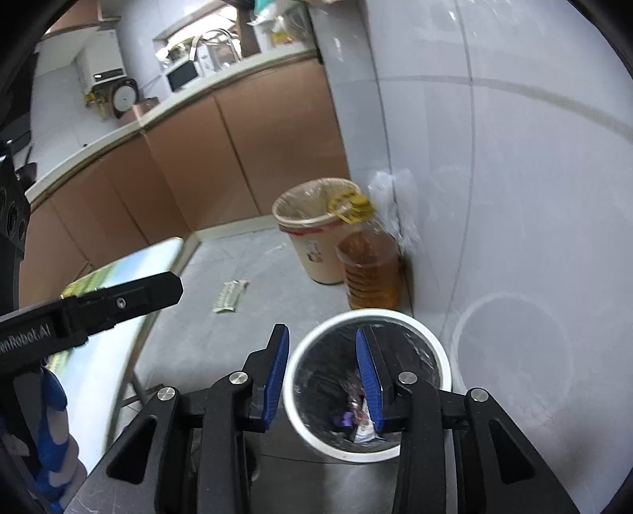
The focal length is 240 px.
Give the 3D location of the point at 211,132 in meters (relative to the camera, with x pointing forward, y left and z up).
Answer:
(0.832, 0.468, 0.578)

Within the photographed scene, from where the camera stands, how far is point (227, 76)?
0.660 metres

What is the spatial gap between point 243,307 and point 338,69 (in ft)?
2.769

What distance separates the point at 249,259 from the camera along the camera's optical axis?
1.043 m

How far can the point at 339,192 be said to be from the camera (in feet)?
2.592

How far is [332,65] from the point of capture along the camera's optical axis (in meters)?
0.519

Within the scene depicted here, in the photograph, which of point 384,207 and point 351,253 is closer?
point 351,253

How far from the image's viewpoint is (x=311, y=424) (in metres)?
0.298

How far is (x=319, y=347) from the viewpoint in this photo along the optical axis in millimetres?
394

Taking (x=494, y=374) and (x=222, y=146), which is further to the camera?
(x=222, y=146)

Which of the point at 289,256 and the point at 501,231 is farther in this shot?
the point at 289,256

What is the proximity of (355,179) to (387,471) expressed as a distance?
0.851 metres

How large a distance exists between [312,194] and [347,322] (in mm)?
535

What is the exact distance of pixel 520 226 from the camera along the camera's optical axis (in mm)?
116

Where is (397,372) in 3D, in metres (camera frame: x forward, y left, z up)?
(0.082, -0.028, -0.038)

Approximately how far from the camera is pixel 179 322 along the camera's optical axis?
85.5 centimetres

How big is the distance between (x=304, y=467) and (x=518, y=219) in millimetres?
597
